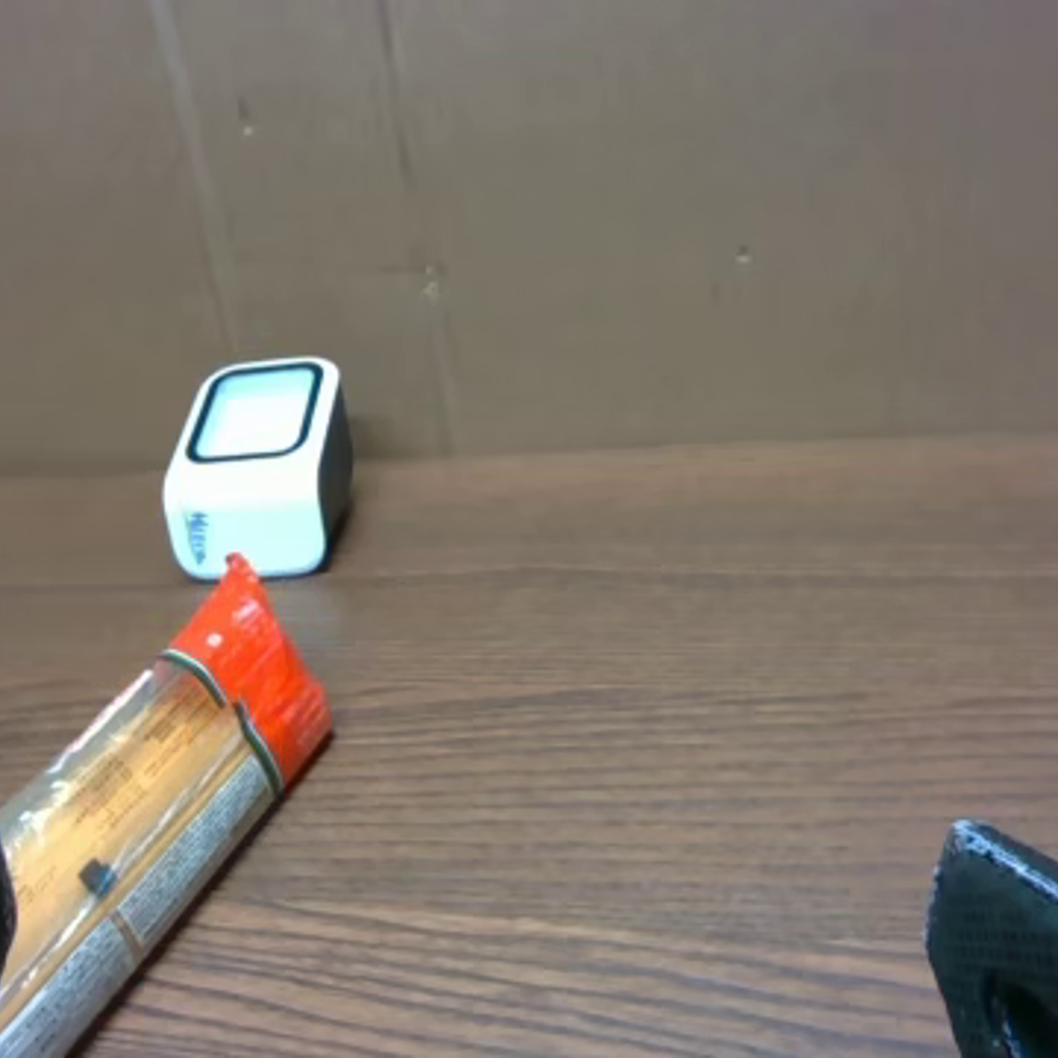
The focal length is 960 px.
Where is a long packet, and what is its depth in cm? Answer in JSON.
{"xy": [151, 797], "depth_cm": 30.7}
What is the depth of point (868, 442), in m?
0.589
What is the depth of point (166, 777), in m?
0.314
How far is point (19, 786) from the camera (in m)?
0.404
